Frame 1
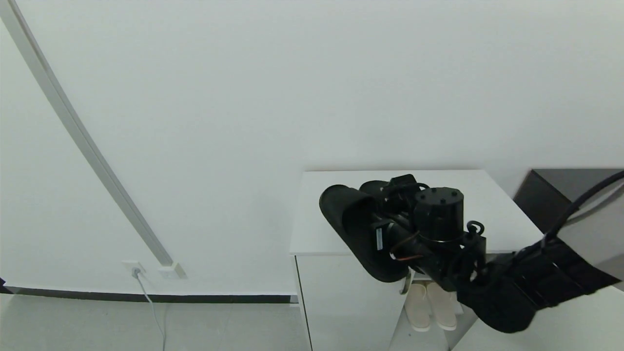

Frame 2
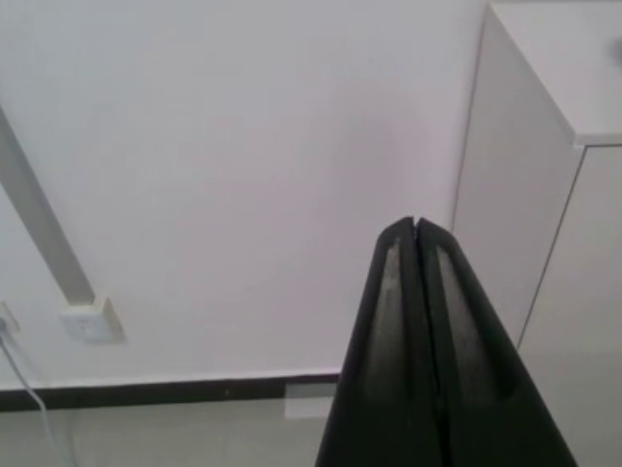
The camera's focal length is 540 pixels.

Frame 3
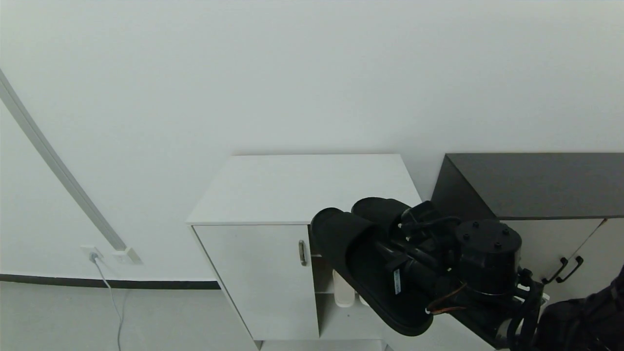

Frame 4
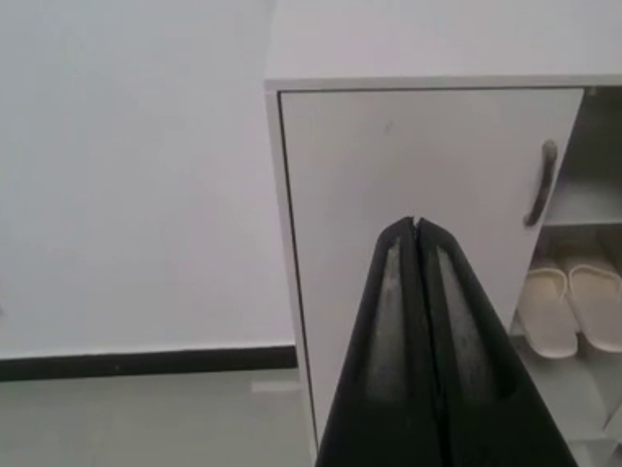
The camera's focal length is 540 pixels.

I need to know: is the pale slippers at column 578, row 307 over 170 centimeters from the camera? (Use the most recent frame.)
no
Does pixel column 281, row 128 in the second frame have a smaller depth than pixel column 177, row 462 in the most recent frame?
yes
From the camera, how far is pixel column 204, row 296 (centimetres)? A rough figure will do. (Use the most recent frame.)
about 104 centimeters
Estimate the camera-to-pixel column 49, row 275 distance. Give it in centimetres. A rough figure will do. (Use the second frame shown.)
about 90 centimeters
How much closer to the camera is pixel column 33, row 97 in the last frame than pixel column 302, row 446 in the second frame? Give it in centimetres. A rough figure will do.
28 centimeters
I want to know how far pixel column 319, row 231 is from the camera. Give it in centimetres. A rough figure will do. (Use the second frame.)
about 84 centimeters
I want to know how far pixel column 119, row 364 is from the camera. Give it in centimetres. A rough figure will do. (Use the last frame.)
about 116 centimeters
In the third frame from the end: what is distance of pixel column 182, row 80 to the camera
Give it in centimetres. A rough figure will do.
about 68 centimeters
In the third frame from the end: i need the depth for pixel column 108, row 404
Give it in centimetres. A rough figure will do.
about 114 centimeters
